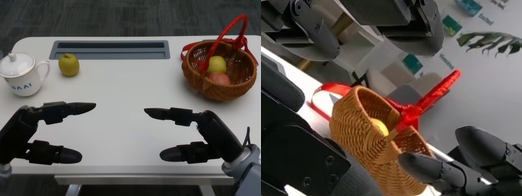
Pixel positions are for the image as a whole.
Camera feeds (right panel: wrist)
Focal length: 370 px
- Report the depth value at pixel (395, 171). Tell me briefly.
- About 0.51 m from the camera.
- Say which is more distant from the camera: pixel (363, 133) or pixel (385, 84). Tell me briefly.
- The farther one is pixel (385, 84).
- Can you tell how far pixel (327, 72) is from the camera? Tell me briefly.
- 3.65 m.
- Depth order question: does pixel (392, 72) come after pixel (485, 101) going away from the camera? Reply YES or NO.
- YES
